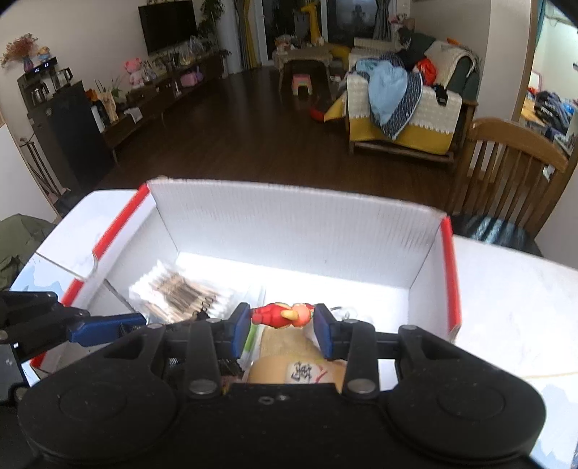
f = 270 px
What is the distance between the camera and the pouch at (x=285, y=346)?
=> About 17.9 cm.
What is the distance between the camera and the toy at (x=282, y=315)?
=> About 14.0 cm.
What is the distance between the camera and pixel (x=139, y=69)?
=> About 223.3 cm.
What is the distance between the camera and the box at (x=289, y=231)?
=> About 24.5 cm.
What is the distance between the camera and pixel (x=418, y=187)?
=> About 147.7 cm.
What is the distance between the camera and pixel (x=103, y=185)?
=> About 184.4 cm.
